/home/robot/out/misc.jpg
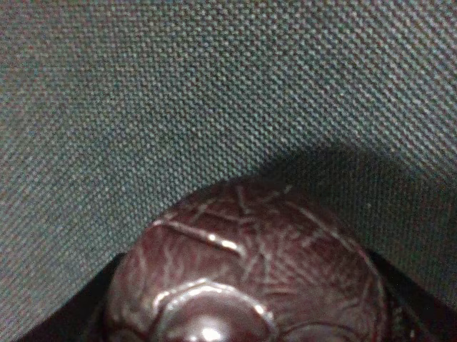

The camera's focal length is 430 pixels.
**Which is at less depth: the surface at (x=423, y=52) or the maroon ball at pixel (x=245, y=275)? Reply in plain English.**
The maroon ball at pixel (x=245, y=275) is in front.

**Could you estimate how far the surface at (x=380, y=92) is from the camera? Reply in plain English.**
The camera is 12.0 centimetres from the surface at (x=380, y=92).

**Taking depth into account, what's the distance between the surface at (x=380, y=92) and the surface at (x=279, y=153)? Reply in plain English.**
Roughly 3.2 centimetres.

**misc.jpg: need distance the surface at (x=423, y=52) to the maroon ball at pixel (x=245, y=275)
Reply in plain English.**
Looks like 7.9 centimetres.

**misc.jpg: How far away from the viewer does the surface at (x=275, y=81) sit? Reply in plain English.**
Roughly 12.0 centimetres from the viewpoint.

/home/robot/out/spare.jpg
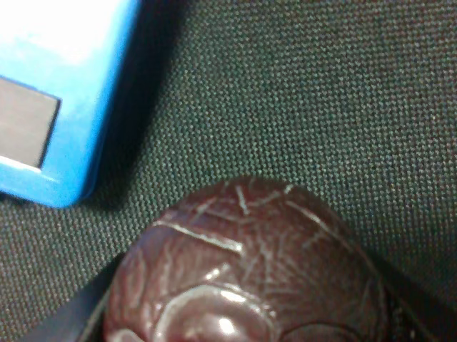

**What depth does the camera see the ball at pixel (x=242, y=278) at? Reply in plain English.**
The camera is 7.6 centimetres from the ball at pixel (x=242, y=278).

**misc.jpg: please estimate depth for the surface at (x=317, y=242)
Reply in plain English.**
Maybe 8.1 centimetres.

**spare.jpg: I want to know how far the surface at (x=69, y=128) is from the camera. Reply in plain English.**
The depth is 11.2 centimetres.

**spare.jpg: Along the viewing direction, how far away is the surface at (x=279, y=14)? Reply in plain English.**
Depth: 13.0 centimetres.

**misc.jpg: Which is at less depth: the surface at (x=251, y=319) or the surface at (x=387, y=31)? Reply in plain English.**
The surface at (x=251, y=319), by the look of it.

